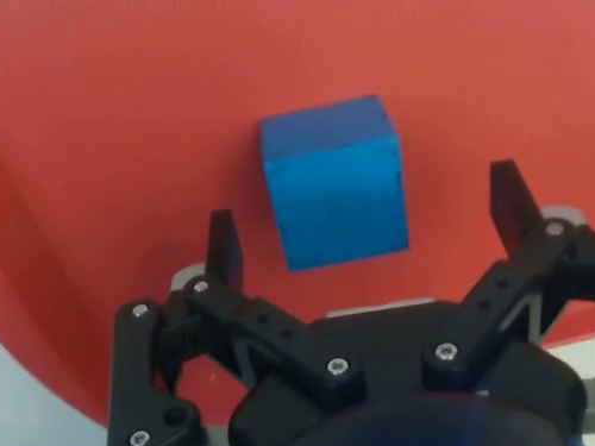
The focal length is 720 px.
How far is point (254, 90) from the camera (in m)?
0.298
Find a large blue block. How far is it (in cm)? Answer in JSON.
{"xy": [334, 182], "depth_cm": 26.2}
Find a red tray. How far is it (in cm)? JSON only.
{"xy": [56, 143], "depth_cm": 30.9}
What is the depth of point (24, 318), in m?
0.327
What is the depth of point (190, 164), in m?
0.316
